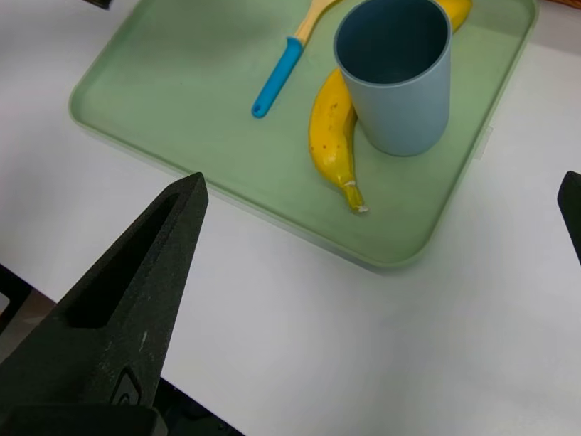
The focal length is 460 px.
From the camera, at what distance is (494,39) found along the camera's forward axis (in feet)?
1.19

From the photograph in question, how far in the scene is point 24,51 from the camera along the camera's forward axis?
54.0 centimetres

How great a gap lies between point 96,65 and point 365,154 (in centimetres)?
30.0

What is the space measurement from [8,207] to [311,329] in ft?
1.06

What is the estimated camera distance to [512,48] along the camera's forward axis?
0.35 m

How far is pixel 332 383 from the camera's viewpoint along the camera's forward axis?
0.32 meters

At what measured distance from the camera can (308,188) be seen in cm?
37.0

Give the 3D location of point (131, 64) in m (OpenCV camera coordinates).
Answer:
(-0.158, -0.155, 0.480)

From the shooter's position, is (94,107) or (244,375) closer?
(244,375)

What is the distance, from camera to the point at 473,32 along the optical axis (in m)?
0.37

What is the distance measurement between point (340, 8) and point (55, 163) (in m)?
0.31

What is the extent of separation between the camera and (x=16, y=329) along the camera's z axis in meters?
0.53

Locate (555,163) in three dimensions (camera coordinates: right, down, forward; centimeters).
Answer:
(19.3, -4.0, 31.7)

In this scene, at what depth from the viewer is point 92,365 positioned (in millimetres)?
70

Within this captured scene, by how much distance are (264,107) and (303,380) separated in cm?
22.6

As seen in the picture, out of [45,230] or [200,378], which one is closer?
[200,378]

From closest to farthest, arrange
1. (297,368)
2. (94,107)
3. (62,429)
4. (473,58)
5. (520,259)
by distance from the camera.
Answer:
(62,429)
(520,259)
(297,368)
(473,58)
(94,107)

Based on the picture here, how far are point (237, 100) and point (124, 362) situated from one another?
36.8cm

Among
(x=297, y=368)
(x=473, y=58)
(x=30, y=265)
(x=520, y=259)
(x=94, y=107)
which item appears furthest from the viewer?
(x=94, y=107)

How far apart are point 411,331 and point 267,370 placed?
0.11 metres

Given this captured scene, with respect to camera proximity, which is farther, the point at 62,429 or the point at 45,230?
the point at 45,230

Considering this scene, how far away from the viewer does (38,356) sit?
0.07 m

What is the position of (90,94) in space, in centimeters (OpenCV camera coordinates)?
(-19.9, -12.5, 48.3)
